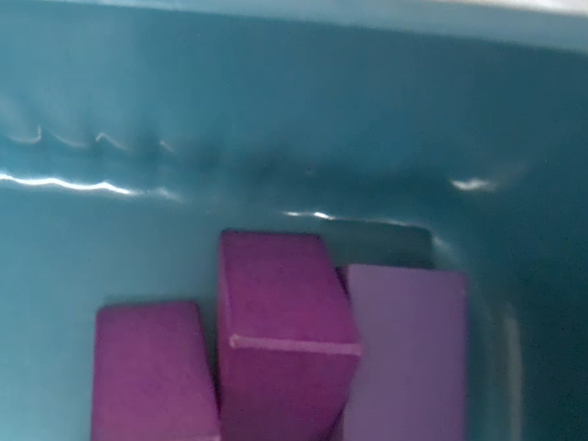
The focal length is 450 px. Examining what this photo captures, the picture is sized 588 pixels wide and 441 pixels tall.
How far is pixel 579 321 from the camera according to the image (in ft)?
0.416

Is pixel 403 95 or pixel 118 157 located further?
pixel 118 157

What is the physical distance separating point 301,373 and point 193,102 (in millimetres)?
61

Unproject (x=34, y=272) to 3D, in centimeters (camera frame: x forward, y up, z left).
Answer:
(11.4, -1.3, 7.3)

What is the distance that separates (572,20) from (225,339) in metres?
0.077

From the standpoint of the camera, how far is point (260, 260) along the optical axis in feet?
0.395

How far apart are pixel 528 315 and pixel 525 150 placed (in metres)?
0.048

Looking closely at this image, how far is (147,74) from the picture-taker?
8.7 cm

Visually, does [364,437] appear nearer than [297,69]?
No

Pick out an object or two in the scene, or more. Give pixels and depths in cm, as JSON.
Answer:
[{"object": "purple bricks", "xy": [284, 343], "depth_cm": 10.1}, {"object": "storage bin", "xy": [3, 84], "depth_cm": 8.7}]

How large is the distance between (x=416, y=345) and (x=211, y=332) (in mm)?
51

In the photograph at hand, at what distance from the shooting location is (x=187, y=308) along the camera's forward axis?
0.390 ft

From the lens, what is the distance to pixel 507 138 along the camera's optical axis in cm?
10.6

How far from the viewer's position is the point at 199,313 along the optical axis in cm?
11.9

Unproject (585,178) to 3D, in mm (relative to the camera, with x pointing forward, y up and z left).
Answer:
(110, 6, -53)

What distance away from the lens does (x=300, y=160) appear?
119mm

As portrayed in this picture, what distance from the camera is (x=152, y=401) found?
0.315 ft
